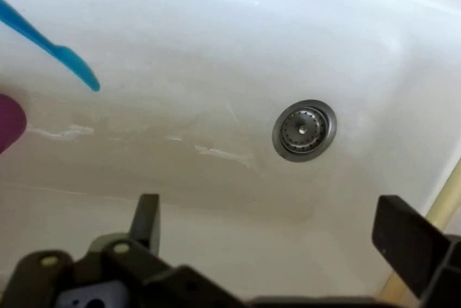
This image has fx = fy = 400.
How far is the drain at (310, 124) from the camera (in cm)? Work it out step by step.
Real size ~ 11.2 cm
Endpoints: (280, 155), (329, 106)
Size in the image = sqrt((329 - 280)**2 + (155 - 106)**2) = 69 px
Distance = focal length * real size / size in the image = 400 * 11.2 / 69 = 64.9 cm
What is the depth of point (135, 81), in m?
0.584
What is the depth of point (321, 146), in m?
0.691
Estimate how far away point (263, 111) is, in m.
0.642
